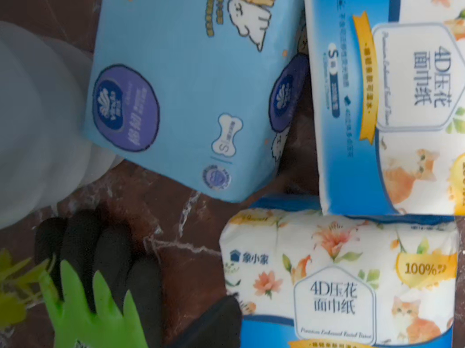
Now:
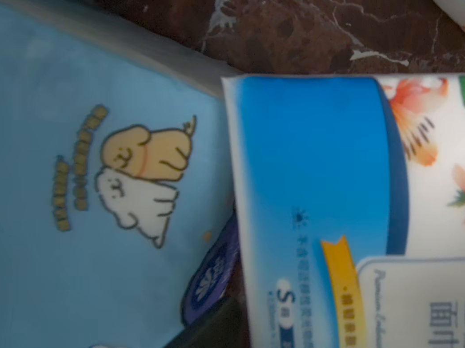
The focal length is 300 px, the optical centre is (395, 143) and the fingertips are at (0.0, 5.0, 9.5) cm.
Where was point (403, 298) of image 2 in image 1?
[398, 49]
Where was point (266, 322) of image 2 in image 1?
[322, 73]
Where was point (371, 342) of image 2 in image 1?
[381, 79]
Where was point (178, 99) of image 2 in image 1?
out of view
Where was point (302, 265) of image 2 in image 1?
[342, 32]
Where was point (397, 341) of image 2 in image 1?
[396, 78]
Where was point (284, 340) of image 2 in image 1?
[332, 82]
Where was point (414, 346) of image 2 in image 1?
[405, 82]
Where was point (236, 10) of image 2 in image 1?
out of view
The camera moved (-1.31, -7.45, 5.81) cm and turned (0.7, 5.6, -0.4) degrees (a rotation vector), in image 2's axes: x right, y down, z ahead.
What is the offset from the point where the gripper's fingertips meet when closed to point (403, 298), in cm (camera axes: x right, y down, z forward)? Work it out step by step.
Match in image 1: (398, 49)
Lens distortion: small
Corrected for the turn = (398, 49) rotated by (-0.7, -5.6, 0.4) degrees = (369, 53)
Shift in y = 53 − 298 = -245 px
Pixels from centre = 53 − 143 = -90 px
Depth = (focal length × move down − pixels from centre × move ahead) ÷ shift = (300 × (-7.45) − (-90) × 5.81) ÷ (-245) = (-2235 − (-522.9)) ÷ (-245) = -1712.1 ÷ (-245) = 7.0 cm
Right of the camera ≈ 0.2 cm
Down from the camera ≈ 3.4 cm
From the fingertips = (right, down, depth) − fingertips = (0.2, 3.4, 7.0) − (0.0, 5.0, 9.5) = (0.2, -1.6, -2.5) cm
Between the fingers? no
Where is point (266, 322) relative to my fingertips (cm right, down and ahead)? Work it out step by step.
Match in image 1: (322, 73)
Lens distortion: small
Corrected for the turn = (322, 73) rotated by (-0.7, -5.6, 0.4) degrees = (291, 74)
Shift in y = 74 − 322 = -248 px
Pixels from centre = 74 − 143 = -69 px
Depth = (focal length × move down − pixels from centre × move ahead) ÷ shift = (300 × (-7.45) − (-69) × 5.81) ÷ (-248) = (-2235 − (-400.89)) ÷ (-248) = -1834.11 ÷ (-248) = 7.4 cm
Right of the camera ≈ -3.2 cm
Down from the camera ≈ 4.2 cm
From the fingertips = (right, down, depth) − fingertips = (-3.2, 4.2, 7.4) − (0.0, 5.0, 9.5) = (-3.2, -0.8, -2.1) cm
Between the fingers? maybe
